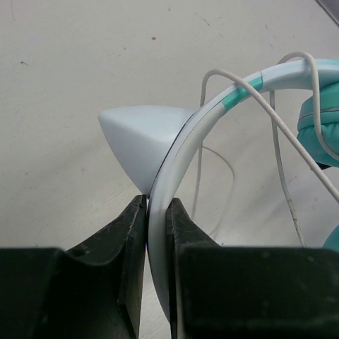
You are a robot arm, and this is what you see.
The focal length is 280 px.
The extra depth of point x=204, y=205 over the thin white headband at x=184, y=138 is 0.276 metres.
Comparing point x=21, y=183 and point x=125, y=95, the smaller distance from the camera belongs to point x=21, y=183.
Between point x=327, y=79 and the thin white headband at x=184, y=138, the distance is 0.078 metres.
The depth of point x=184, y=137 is 0.128 metres.
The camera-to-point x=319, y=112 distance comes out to 0.135 metres.
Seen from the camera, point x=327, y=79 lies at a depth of 0.136 metres.
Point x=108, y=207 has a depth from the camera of 0.369 metres.
